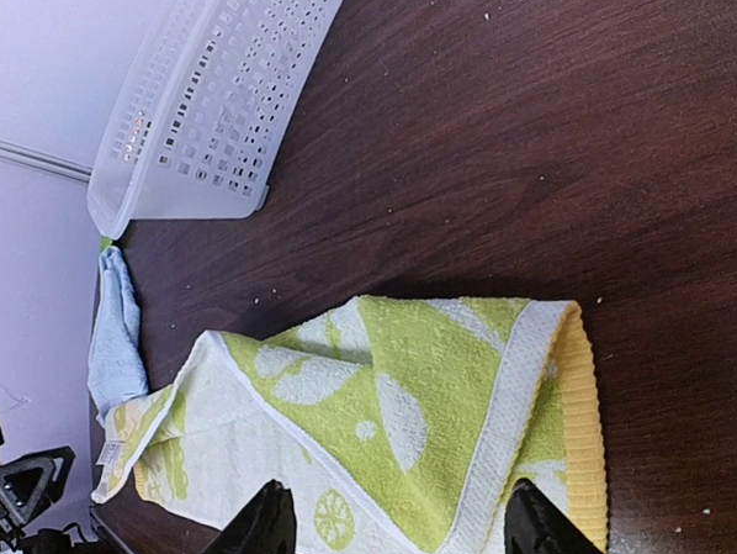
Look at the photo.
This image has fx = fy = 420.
Is the towel at (402, 413) less than 1 in from the gripper's fingertips? True or false?
Answer: false
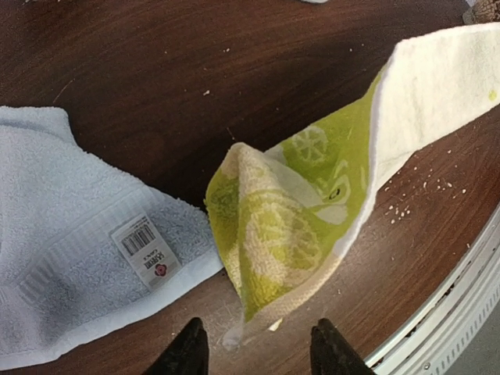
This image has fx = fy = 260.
Is the towel at (99, 249) less than 2.7 in from the gripper's fingertips? True or false?
Answer: false
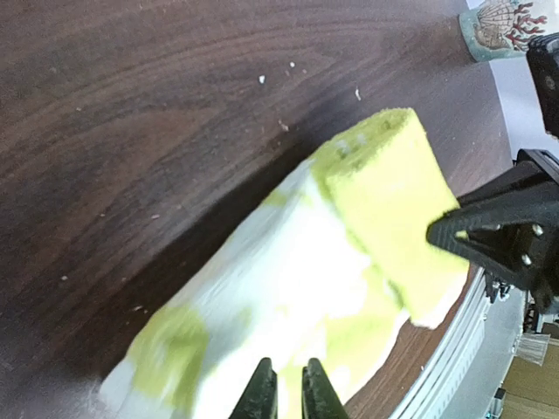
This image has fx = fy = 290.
Is the cup at (500, 28) less than 7 in from the gripper's fingertips? True or false?
Answer: false
